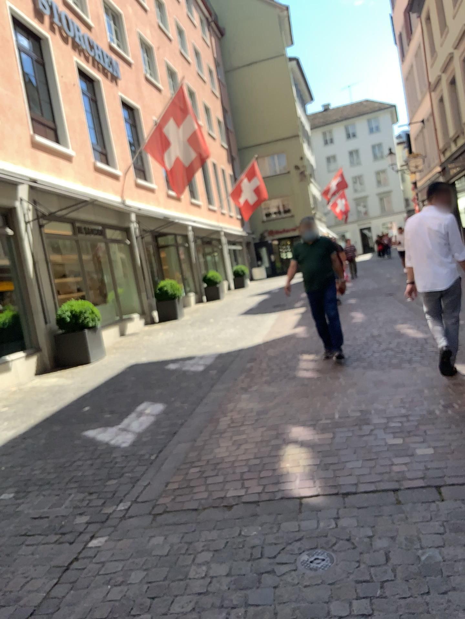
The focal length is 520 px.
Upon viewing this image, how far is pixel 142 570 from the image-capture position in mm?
2385

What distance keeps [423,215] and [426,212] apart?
0.12 feet

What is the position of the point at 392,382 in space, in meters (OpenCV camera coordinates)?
(1.40, 0.66, 4.62)

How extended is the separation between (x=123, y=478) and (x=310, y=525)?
1508 mm

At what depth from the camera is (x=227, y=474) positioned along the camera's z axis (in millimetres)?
3312

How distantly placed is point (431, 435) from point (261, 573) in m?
1.64

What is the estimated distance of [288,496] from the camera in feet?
9.41

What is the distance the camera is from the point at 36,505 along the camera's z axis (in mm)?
3346

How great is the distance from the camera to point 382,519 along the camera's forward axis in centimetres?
244

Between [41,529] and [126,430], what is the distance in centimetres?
165

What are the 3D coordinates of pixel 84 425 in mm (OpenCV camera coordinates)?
(-1410, 1120, 4980)

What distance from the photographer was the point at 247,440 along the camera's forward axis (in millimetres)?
3871

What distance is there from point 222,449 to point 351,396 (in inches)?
50.5

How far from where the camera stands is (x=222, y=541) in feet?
8.22

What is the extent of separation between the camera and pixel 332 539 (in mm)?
2352

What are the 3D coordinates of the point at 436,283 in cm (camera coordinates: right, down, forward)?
(172, -21, 446)

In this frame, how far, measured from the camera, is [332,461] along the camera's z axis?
3189 mm
